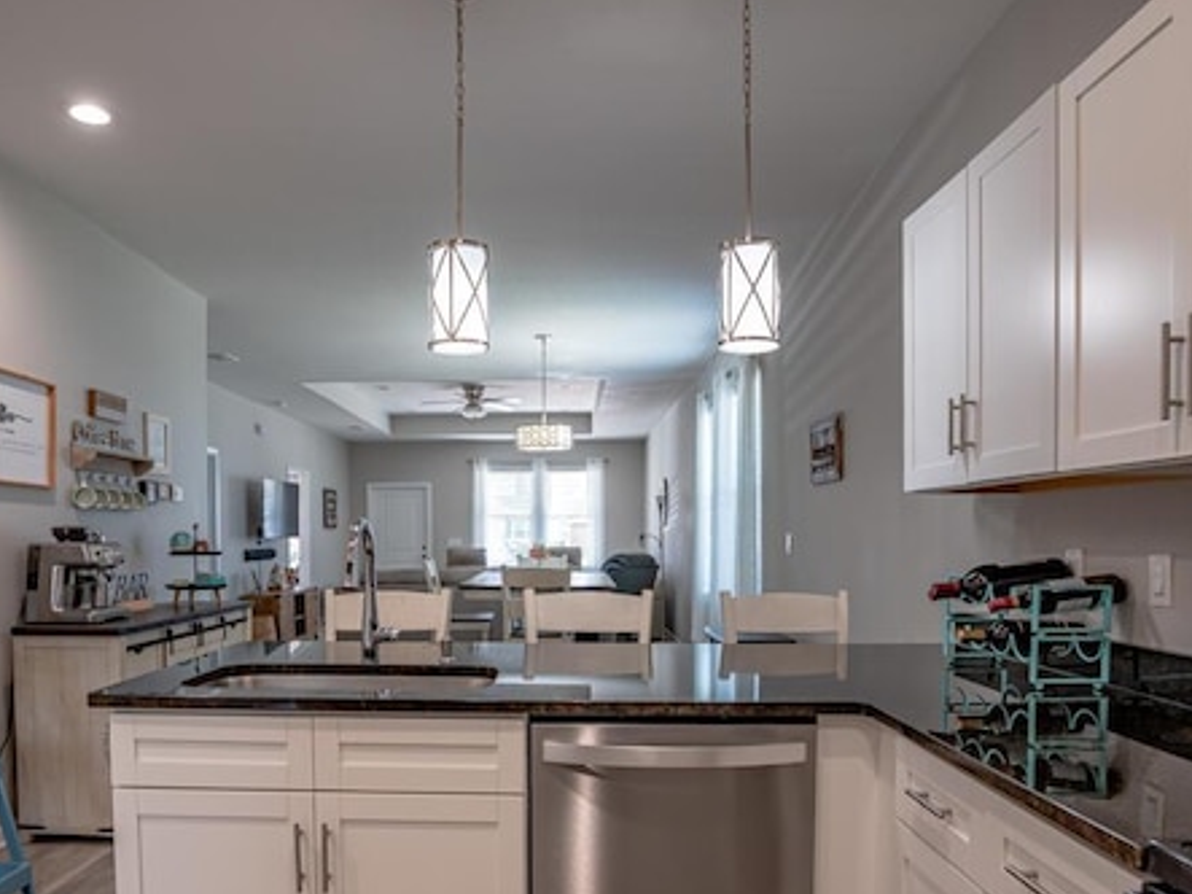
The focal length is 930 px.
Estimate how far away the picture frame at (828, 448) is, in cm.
436.3
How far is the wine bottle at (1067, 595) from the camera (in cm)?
205.0
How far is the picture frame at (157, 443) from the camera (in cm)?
503.1
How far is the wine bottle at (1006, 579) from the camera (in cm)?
225.8
